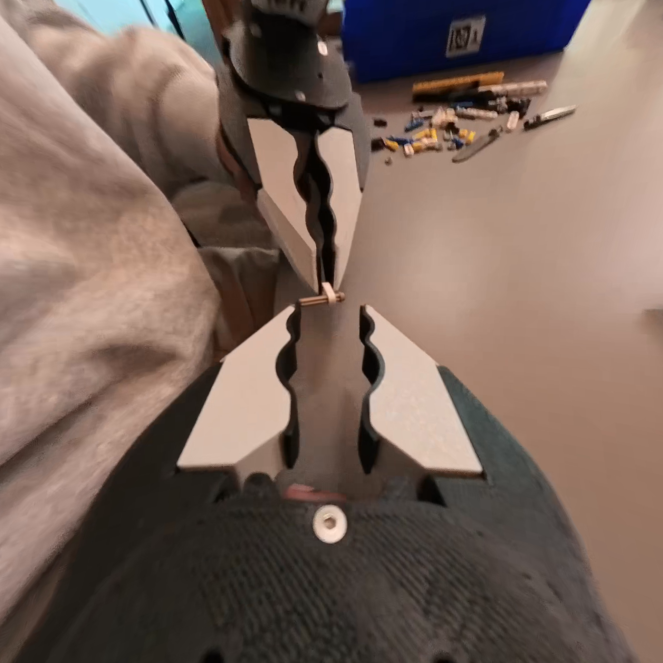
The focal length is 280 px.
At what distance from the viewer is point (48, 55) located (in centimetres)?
21.0

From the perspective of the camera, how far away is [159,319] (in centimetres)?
16.3

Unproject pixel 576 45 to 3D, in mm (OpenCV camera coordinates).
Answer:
(313, -366, 355)

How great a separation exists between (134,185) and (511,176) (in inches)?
12.14

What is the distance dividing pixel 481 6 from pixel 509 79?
0.272 ft

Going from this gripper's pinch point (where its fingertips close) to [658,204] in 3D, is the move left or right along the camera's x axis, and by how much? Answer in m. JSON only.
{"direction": "right", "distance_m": 0.248}

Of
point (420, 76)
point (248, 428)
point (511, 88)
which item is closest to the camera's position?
point (248, 428)

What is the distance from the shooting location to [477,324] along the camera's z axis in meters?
0.185

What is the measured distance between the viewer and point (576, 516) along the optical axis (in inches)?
5.05

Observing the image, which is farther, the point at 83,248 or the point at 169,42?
the point at 169,42

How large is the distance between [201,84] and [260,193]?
6.38 inches

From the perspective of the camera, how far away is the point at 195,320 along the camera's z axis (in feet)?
0.606

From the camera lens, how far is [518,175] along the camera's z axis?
25.1cm

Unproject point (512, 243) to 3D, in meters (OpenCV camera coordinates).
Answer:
(0.139, -0.068, 0.214)

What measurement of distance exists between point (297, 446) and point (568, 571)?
6.0 cm

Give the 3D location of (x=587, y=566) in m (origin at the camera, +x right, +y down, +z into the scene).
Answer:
(0.109, 0.100, 0.119)

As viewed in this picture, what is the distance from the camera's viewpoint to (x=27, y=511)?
11.7 cm

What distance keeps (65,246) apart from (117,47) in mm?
179

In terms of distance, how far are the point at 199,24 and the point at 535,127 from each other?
523.7 centimetres

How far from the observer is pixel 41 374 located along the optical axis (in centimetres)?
12.3

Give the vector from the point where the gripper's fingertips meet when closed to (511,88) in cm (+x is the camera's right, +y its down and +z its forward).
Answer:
(20.2, -25.7, 15.9)

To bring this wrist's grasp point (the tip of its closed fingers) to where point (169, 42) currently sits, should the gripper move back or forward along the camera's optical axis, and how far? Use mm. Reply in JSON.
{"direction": "forward", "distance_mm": 76}

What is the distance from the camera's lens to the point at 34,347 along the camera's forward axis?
0.419 ft

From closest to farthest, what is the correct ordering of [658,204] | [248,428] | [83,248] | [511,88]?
[248,428]
[83,248]
[658,204]
[511,88]

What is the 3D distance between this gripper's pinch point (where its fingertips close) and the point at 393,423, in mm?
90

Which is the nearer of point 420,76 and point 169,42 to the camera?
point 169,42

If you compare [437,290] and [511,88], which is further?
[511,88]
